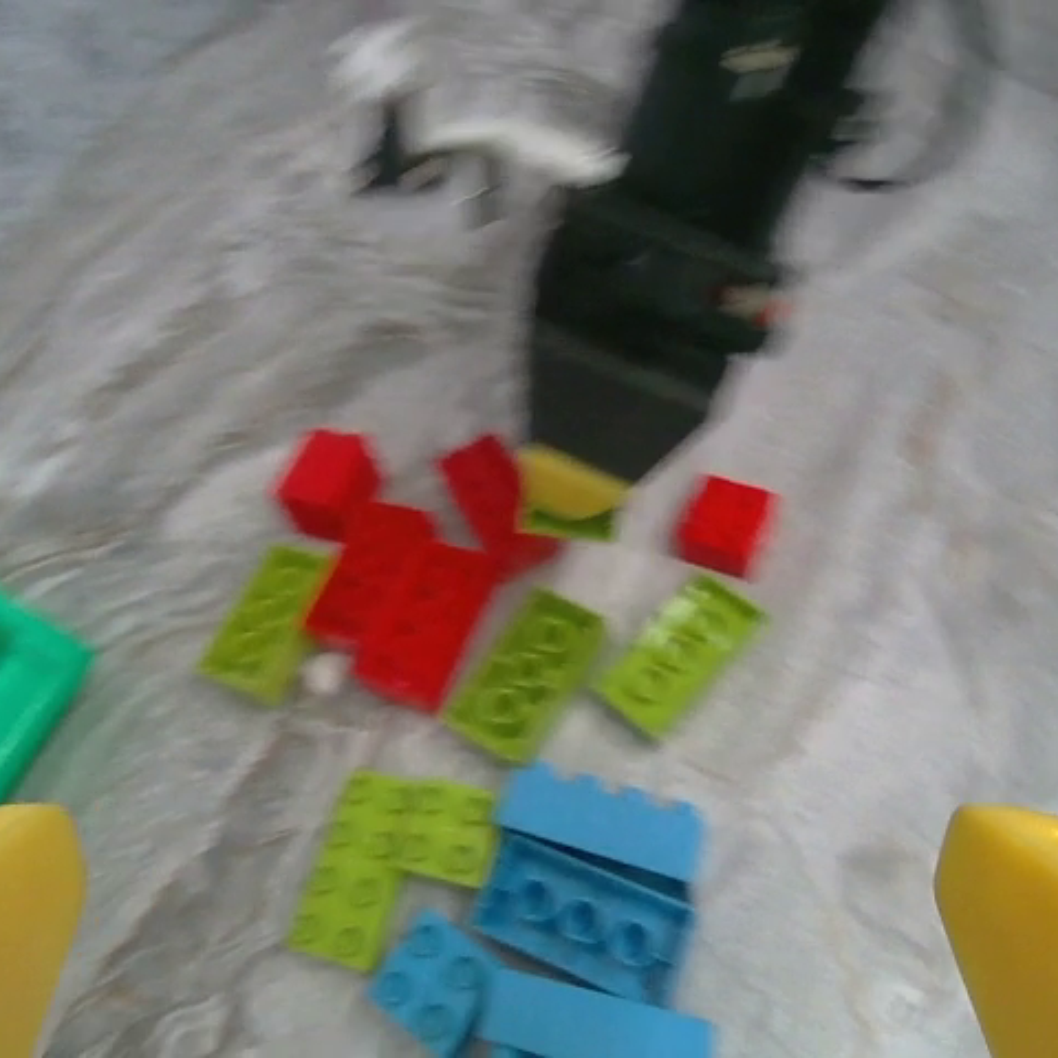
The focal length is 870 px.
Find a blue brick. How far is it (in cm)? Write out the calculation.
Position in the image: (543, 1019)
Edges: (483, 1013), (684, 1013)
Size in the image = 684 - 483 = 201 px
True size ≈ 5.6 cm
Depth = focal length · true size / size in the image = 870 · 5.6 / 201 = 24.2 cm
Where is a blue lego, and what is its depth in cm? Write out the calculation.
Position in the image: (583, 920)
Edges: (489, 881), (680, 962)
Size in the image = √((680 - 489)² + (962 - 881)²) = 207 px
True size ≈ 6.2 cm
Depth = focal length · true size / size in the image = 870 · 6.2 / 207 = 26.1 cm
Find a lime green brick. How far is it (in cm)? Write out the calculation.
Position in the image: (691, 640)
Edges: (624, 715), (732, 593)
Size in the image = √((732 - 624)² + (715 - 593)²) = 163 px
True size ≈ 6.3 cm
Depth = focal length · true size / size in the image = 870 · 6.3 / 163 = 33.6 cm
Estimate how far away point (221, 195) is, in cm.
58.5
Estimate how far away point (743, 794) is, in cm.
29.5
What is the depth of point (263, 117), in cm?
63.5
